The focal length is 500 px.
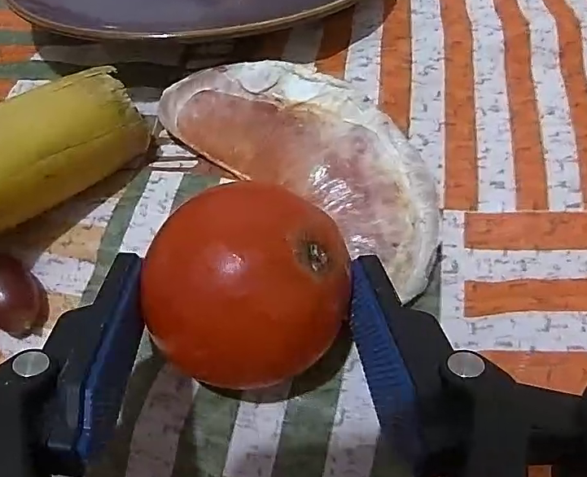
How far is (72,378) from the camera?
7.6 centimetres

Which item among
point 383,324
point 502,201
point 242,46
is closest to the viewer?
point 383,324

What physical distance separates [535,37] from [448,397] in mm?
156

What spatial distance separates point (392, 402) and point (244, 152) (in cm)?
9.7

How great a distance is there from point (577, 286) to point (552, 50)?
0.094 meters

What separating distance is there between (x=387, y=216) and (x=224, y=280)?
5.5 centimetres

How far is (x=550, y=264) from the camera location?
0.457ft

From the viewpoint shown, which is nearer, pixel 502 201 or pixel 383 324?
pixel 383 324

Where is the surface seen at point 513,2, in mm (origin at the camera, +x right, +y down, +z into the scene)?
(96, -94, 181)

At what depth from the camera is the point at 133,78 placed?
0.594 ft

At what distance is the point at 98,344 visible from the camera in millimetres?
84

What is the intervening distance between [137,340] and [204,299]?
2.0cm

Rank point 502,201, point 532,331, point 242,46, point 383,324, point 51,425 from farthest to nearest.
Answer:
point 242,46, point 502,201, point 532,331, point 383,324, point 51,425

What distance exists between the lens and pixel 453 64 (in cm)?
16.9

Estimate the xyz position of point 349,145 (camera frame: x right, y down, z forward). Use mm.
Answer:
(16, -26, 142)

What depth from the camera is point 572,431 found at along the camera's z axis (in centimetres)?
6.9

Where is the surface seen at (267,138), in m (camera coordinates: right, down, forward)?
(-0.008, -0.030, 0.151)

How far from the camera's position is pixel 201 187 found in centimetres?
15.6

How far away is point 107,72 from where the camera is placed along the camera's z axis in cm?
14.9

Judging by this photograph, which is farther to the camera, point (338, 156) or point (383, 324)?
point (338, 156)

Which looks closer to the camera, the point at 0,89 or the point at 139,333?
the point at 139,333

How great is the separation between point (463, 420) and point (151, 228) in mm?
109

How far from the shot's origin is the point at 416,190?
135 millimetres
